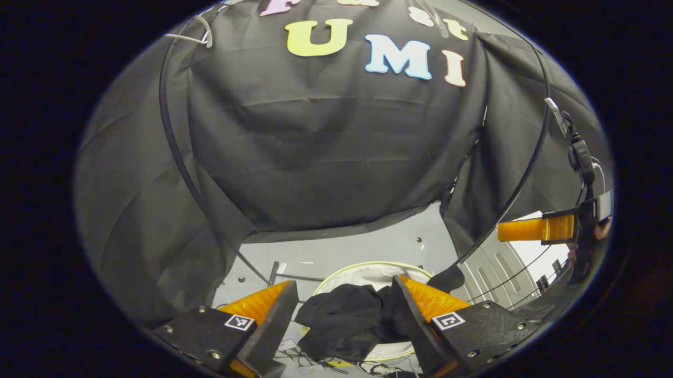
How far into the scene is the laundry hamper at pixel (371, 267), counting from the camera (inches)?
21.7 in.

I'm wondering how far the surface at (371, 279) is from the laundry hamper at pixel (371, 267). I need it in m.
0.058 m.

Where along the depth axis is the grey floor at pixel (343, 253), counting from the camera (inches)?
40.8 in.

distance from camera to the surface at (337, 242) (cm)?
110.7 cm.

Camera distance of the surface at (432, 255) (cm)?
97.4 cm.

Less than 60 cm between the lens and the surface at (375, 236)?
No.

